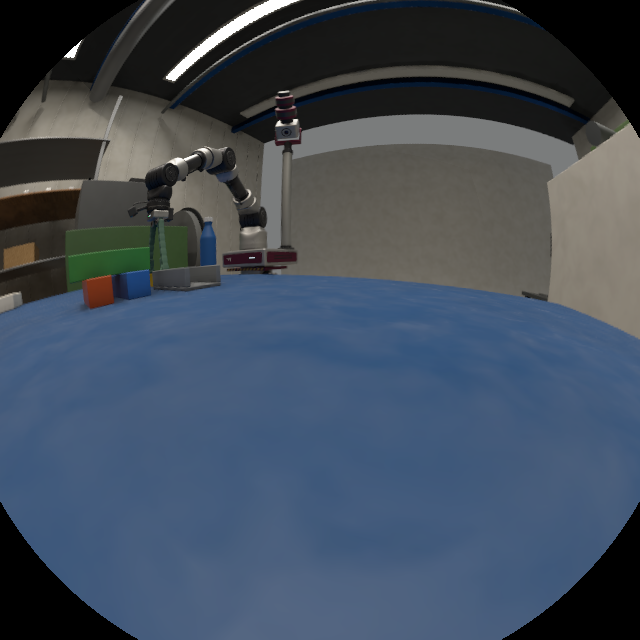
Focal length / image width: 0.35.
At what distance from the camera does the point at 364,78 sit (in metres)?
2.922

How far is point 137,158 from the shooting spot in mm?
2982

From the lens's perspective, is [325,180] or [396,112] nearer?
[396,112]

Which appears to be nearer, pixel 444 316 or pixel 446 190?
pixel 444 316

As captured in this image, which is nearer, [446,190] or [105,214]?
[105,214]

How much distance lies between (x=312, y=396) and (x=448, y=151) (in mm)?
10027

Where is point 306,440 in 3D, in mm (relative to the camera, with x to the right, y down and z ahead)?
(-4, 32, 54)

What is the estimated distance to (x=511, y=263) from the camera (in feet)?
19.302

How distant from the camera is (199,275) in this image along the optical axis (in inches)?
17.82

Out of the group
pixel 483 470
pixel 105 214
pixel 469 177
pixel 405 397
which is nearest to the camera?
pixel 483 470

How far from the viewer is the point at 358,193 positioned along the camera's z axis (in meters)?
7.888

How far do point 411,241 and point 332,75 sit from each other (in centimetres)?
626.6

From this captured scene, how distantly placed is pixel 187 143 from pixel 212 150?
21.517 feet

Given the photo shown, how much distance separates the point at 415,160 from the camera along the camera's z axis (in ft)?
21.367

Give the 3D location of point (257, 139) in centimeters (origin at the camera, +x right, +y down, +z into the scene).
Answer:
(-240.1, -693.5, 629.7)

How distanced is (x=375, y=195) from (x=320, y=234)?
287.7 centimetres

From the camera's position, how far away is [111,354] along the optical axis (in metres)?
0.092

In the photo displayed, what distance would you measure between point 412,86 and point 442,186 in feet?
14.156

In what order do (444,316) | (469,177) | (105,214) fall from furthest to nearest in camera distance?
(469,177)
(105,214)
(444,316)

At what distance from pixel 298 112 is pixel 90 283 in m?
7.897

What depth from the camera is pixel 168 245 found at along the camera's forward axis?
214.8 cm

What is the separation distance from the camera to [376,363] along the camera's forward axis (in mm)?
100

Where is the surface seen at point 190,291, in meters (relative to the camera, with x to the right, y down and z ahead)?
(-0.243, -0.053, 0.365)
